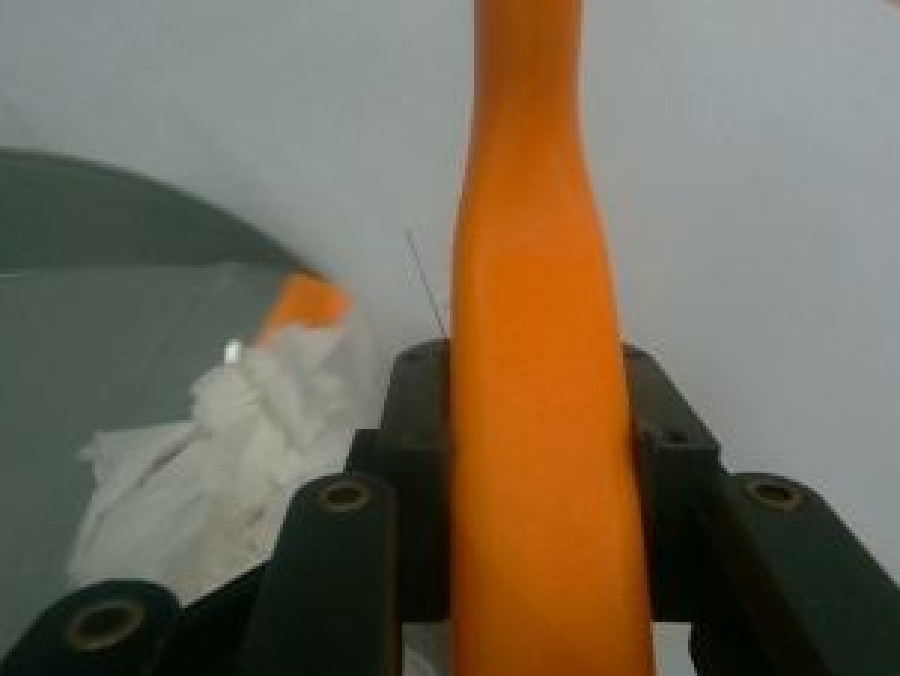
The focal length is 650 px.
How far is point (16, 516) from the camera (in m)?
0.151
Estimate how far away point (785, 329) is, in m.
0.179
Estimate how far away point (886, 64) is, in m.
0.241
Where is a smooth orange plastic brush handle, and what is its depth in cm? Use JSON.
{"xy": [552, 608], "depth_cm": 7.3}
